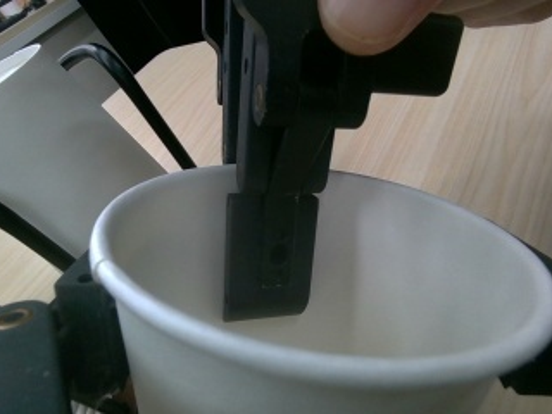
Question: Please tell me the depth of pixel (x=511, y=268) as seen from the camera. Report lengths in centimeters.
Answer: It's roughly 7.4 cm from the lens.

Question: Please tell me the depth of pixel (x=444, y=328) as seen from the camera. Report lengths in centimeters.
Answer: It's roughly 8.4 cm from the lens.

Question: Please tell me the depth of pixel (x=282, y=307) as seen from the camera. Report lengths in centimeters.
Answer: It's roughly 9.5 cm from the lens.

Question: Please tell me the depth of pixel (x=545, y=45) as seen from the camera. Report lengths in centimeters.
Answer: It's roughly 25.6 cm from the lens.

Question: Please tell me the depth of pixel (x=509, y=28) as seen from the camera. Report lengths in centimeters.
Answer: It's roughly 28.5 cm from the lens.

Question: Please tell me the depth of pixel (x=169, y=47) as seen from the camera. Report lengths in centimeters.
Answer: It's roughly 145.8 cm from the lens.

